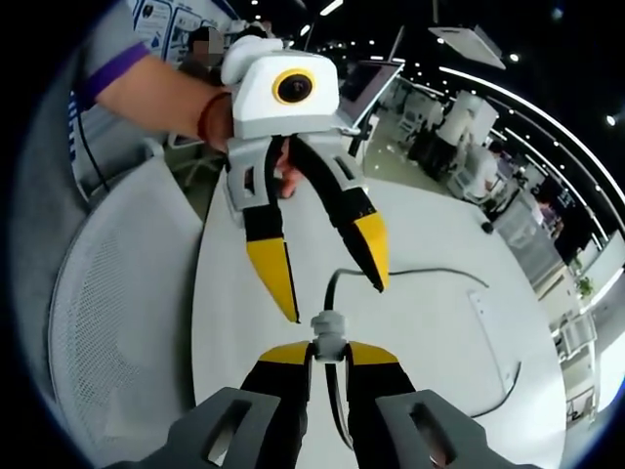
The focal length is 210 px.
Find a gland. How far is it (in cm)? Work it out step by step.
Pixel: (329, 333)
Endpoints: (315, 337), (345, 334)
Span in pixels = sqrt((345 - 315)^2 + (337 - 334)^2) = 30 px
Physical span ≈ 1.6 cm
Depth = focal length * physical span / span in pixels = 210 * 1.6 / 30 = 11.2 cm
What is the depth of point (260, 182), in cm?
12.4
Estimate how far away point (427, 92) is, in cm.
333.8
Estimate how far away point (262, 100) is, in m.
0.100
